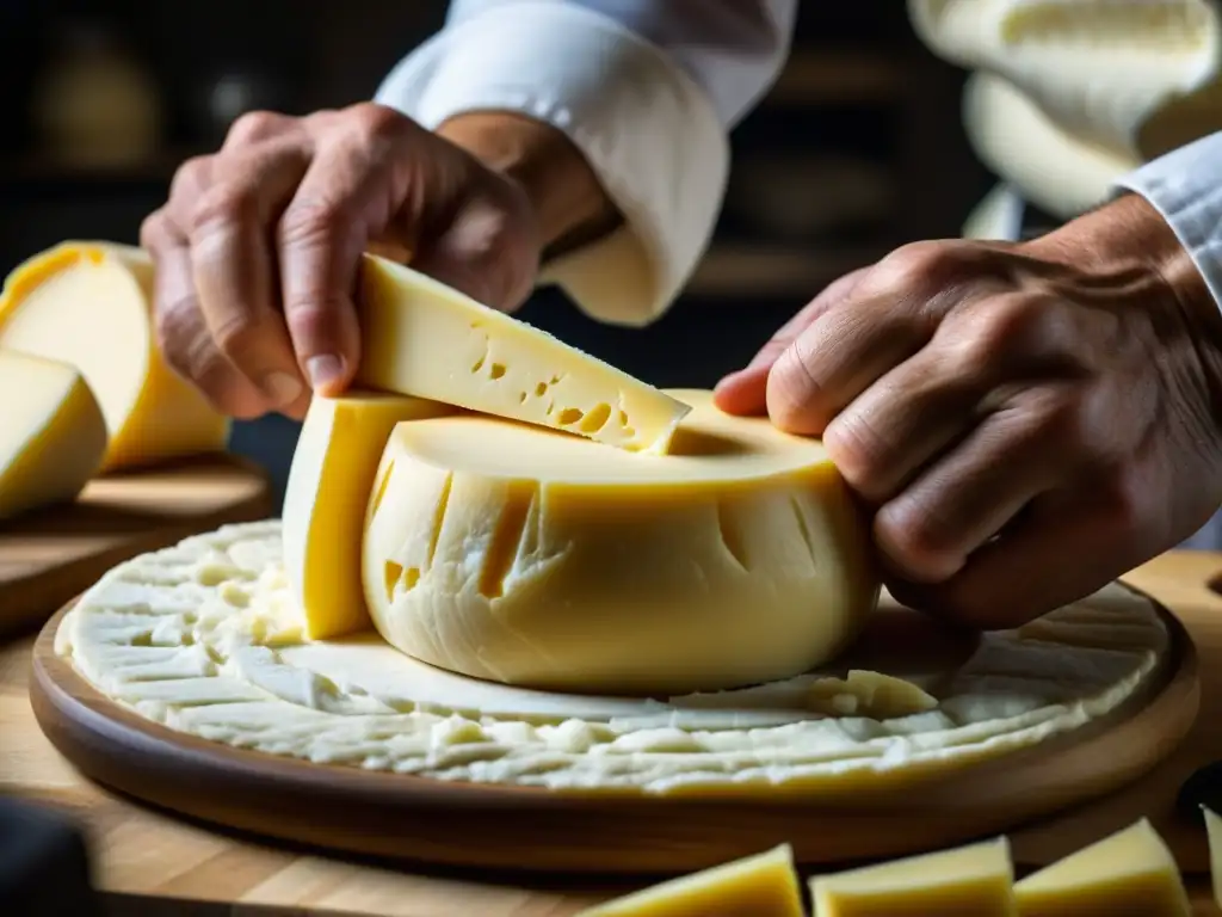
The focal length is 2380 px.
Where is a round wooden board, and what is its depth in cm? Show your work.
Location: (596, 819)
Opposite edges: (39, 725), (1160, 759)
Apparent size = √((1160 − 39)² + (759 − 725)²) = 1122 px
Actual size ≈ 31.0 cm
Distance from the camera = focal length × actual size ÷ apparent size = 2380 × 31.0 ÷ 1122 = 65.8 cm
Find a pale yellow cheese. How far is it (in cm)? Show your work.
Location: (616, 555)
Opposite edges: (366, 545), (872, 566)
Apparent size = √((872 − 366)² + (566 − 545)²) = 506 px
Actual size ≈ 15.4 cm
Distance from the camera = focal length × actual size ÷ apparent size = 2380 × 15.4 ÷ 506 = 72.4 cm
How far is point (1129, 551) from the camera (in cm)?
73.9
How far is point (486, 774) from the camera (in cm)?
65.9
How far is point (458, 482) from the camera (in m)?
0.727
